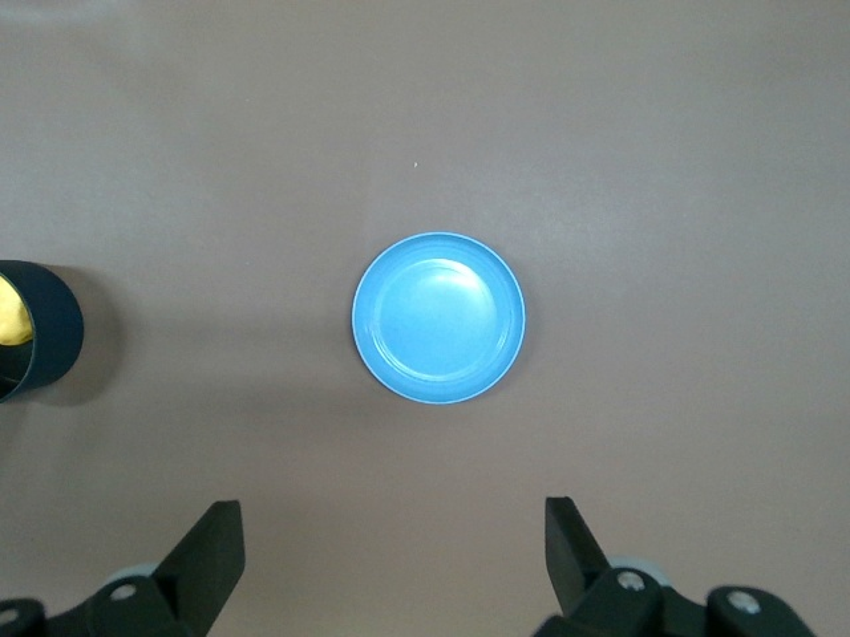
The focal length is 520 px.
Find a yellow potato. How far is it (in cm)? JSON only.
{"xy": [16, 325], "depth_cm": 58.8}
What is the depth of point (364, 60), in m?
0.580
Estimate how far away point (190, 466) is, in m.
0.639
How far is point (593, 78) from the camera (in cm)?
57.2
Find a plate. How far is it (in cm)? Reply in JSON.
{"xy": [438, 312], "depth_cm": 59.9}
